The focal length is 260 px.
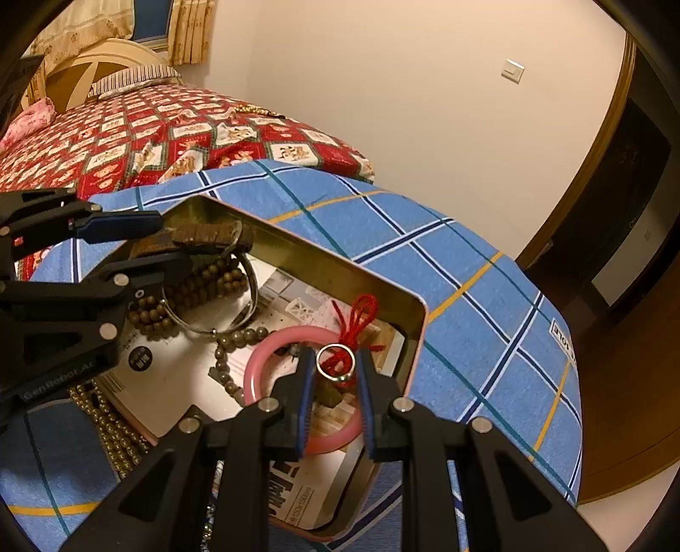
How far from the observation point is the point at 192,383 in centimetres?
13.3

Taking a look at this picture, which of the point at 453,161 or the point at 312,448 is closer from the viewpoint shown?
the point at 312,448

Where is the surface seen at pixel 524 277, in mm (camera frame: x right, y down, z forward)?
(243, -16, 264)

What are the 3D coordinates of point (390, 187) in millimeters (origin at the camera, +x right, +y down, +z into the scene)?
(318, -557, 1312)

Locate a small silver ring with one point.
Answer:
(335, 361)

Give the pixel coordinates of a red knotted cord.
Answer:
(357, 322)

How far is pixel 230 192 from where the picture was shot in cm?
24.3

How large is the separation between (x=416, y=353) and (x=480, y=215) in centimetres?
118.3

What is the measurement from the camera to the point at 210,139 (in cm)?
32.0

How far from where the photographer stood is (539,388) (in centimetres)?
17.2

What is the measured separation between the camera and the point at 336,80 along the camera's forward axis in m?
1.153

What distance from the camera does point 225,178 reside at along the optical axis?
0.835 ft

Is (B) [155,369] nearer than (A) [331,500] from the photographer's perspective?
No

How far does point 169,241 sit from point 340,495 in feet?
0.545

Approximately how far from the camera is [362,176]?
493mm

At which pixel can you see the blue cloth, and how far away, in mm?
[467,339], 197 mm

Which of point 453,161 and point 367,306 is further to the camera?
point 453,161

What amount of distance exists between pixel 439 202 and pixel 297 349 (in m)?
1.237

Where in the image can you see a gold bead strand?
(111, 429)

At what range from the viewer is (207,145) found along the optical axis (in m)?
0.316

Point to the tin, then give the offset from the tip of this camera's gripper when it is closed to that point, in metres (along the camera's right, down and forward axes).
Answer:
(332, 263), offset (-0.001, -0.053, 0.042)

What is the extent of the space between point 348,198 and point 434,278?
0.129 m

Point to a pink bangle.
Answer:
(260, 359)
